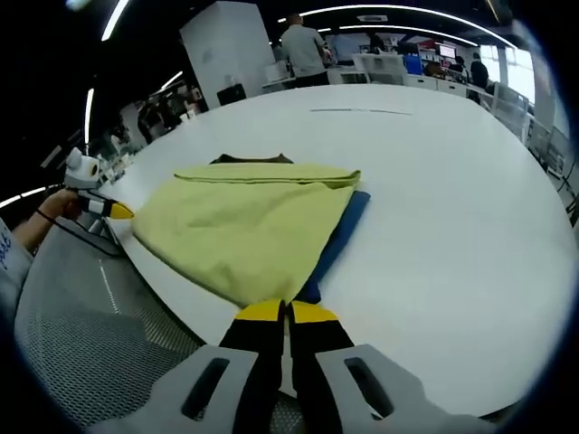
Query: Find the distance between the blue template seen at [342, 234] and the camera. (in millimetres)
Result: 165 millimetres or so.
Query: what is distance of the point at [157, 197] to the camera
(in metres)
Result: Estimated at 0.316 metres.
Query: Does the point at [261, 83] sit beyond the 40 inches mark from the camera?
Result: Yes
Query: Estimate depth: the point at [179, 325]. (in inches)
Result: Around 5.6 inches.
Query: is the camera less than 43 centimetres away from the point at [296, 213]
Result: Yes
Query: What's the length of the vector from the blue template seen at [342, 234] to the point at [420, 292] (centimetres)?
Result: Best guess: 8.5 centimetres.
